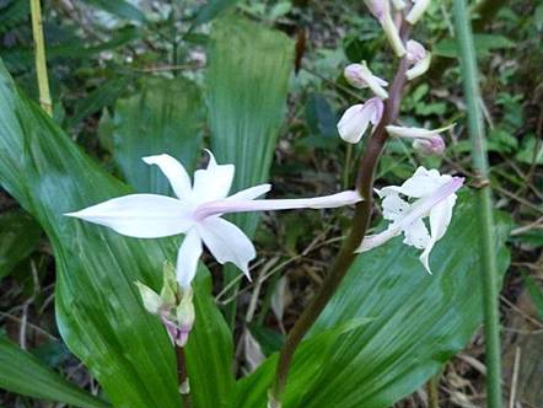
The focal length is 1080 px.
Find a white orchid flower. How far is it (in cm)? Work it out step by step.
Position in the image: (197, 213)
Edge pixels: (69, 215), (361, 198)
Size in the image = √((361 - 69)² + (215 - 198)²) = 292 px
Real size ≈ 11.7 cm
Distance = focal length · real size / size in the image = 1080 · 11.7 / 292 = 43.3 cm
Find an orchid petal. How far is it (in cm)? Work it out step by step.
Position in the image: (140, 215)
Edge pixels: (66, 214), (192, 218)
Size in the image = √((192 - 66)² + (218 - 214)²) = 126 px
Real size ≈ 4.9 cm
Distance = focal length · real size / size in the image = 1080 · 4.9 / 126 = 42.0 cm
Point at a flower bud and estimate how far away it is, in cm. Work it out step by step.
Position in the image: (184, 318)
Edge pixels: (181, 345), (189, 289)
Size in the image = √((189 - 181)² + (345 - 289)²) = 57 px
Real size ≈ 2.5 cm
Distance = focal length · real size / size in the image = 1080 · 2.5 / 57 = 47.4 cm
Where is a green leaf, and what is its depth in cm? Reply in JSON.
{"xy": [371, 347], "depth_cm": 64.9}
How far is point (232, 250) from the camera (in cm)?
43.8
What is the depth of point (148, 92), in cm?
77.2
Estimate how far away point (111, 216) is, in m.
0.42
